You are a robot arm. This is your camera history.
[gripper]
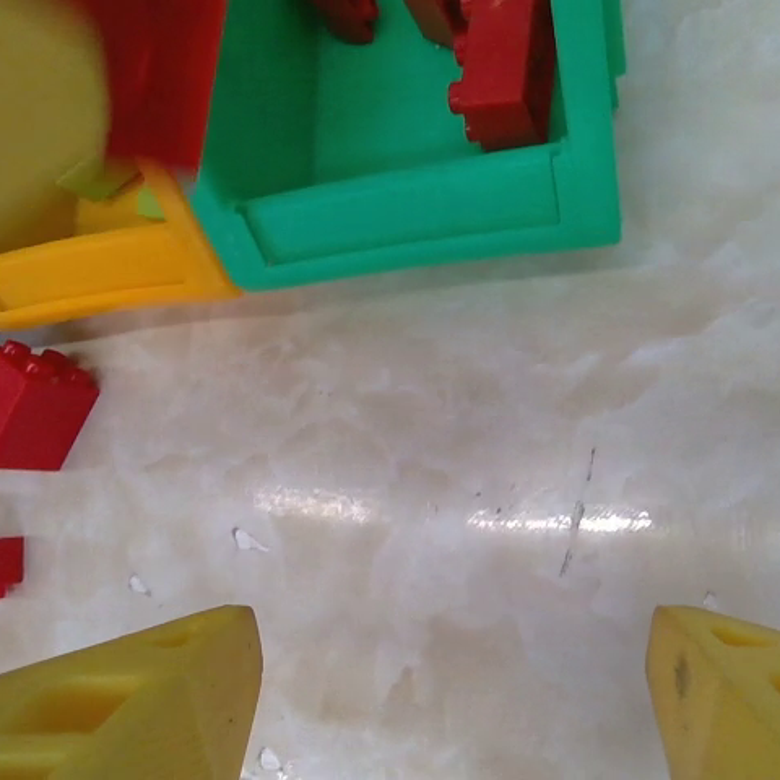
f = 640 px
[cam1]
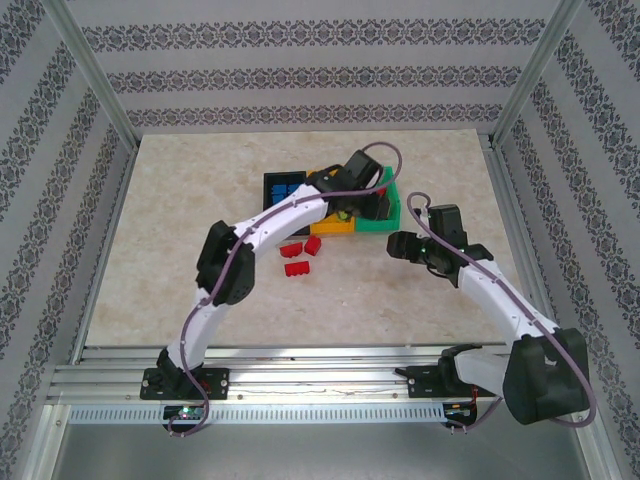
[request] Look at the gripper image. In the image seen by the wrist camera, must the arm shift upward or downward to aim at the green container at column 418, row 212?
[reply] Camera frame says up.
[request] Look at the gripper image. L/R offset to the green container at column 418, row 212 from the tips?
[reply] About 0.009 m left, I think.
